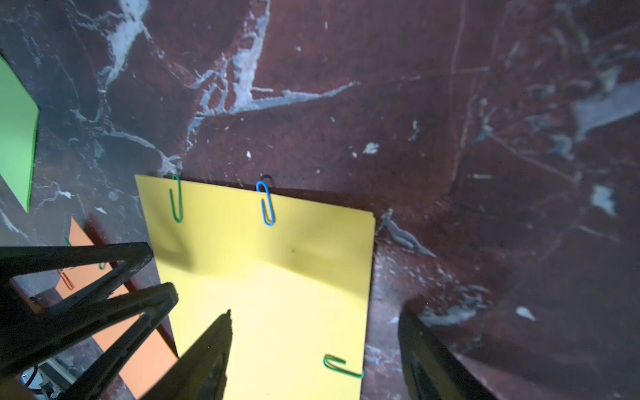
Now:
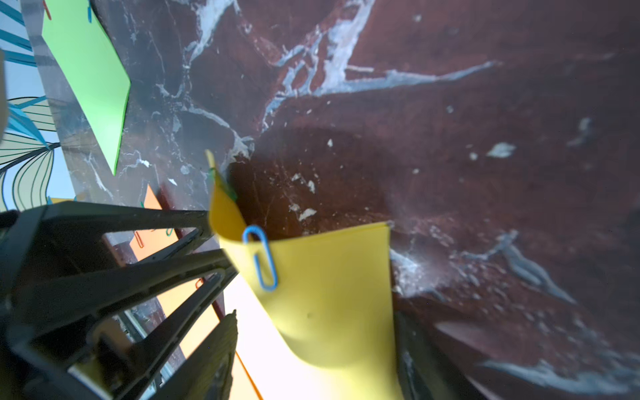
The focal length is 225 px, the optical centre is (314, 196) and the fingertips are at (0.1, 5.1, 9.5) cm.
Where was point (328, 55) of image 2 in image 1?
[235, 78]
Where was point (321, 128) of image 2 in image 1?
[239, 142]
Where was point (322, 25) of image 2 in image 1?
[227, 52]
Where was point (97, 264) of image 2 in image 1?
[6, 310]
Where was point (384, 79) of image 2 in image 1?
[282, 97]
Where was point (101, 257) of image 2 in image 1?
[8, 303]
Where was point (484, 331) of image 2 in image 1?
[387, 293]
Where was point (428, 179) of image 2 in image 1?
[328, 176]
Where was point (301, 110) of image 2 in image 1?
[219, 127]
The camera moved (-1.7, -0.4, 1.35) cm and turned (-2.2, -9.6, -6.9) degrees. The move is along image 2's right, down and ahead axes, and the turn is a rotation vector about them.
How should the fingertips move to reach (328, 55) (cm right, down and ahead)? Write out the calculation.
Match in image 1: (235, 78)
Lens distortion: small
With the camera's turn undone = (235, 78) rotated by (2.2, 9.6, 6.9) degrees = (289, 65)
Shift in x = 289 − 328 = -39 px
Pixels from centre = 289 − 314 = -25 px
Depth = (focal length × move right − pixels from centre × move ahead) ÷ shift = (225 × (-1.7) − (-25) × 1.35) ÷ (-39) = (-382.5 − (-33.75)) ÷ (-39) = -348.75 ÷ (-39) = 8.9 cm
Right of the camera ≈ 0.5 cm
Down from the camera ≈ -5.2 cm
Offset = (right, down, depth) − fingertips = (0.5, -5.2, 8.9) − (0.1, 5.1, 9.5) = (0.4, -10.3, -0.6) cm
Between the fingers? no
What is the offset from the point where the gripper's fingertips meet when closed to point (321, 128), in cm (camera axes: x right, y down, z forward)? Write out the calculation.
Match in image 1: (239, 142)
Lens distortion: small
With the camera's turn undone = (239, 142) rotated by (2.2, 9.6, 6.9) degrees = (286, 129)
Shift in x = 286 − 321 = -35 px
Pixels from centre = 286 − 314 = -28 px
Depth = (focal length × move right − pixels from centre × move ahead) ÷ shift = (225 × (-1.7) − (-28) × 1.35) ÷ (-35) = (-382.5 − (-37.8)) ÷ (-35) = -344.7 ÷ (-35) = 9.8 cm
Right of the camera ≈ 0.3 cm
Down from the camera ≈ -2.8 cm
Offset = (right, down, depth) − fingertips = (0.3, -2.8, 9.8) − (0.1, 5.1, 9.5) = (0.2, -7.9, 0.3) cm
Between the fingers? no
